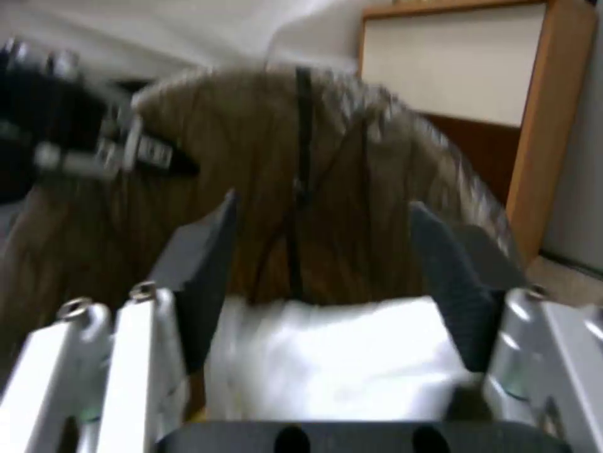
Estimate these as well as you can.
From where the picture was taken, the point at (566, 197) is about 73.7 cm away.
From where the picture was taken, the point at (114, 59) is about 48.4 cm away.
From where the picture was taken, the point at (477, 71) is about 55.1 cm away.
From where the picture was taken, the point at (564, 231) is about 75.6 cm away.
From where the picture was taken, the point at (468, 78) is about 56.3 cm away.
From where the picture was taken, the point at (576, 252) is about 74.4 cm away.
